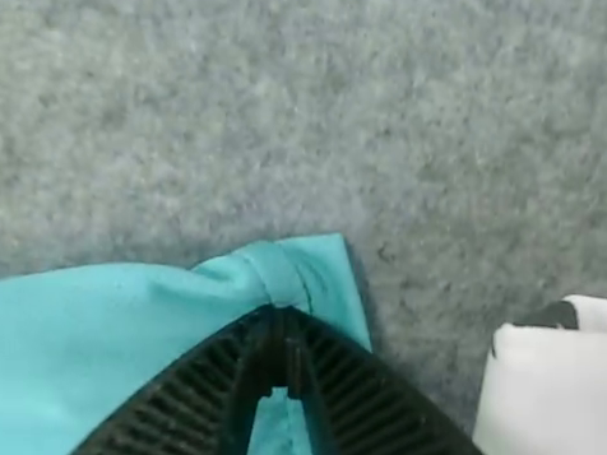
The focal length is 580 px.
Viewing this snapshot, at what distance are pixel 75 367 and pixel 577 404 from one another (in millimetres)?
97

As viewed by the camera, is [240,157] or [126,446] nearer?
[126,446]

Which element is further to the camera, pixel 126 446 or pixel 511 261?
pixel 511 261

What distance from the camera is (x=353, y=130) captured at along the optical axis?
11.5 centimetres

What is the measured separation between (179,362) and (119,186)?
0.038m

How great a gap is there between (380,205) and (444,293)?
0.076ft

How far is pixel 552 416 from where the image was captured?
10.3cm

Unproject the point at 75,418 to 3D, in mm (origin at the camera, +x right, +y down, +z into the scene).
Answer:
(-47, 40, 120)

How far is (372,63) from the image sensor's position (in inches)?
4.41

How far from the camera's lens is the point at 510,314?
0.396 ft

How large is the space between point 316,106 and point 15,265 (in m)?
0.070

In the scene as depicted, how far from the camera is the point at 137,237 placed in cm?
12.1

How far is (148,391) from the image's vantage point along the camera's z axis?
9.9 cm

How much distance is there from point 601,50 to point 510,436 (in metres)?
0.075

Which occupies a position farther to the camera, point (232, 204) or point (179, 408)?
point (232, 204)

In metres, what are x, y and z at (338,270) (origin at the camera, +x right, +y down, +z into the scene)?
(0.007, 0.009, 0.118)

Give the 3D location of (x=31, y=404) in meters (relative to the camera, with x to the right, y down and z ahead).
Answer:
(-0.056, 0.036, 0.120)

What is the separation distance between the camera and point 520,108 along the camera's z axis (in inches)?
4.43

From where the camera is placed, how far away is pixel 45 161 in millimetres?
118

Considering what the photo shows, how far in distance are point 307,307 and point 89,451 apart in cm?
4.8

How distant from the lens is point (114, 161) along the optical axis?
118mm
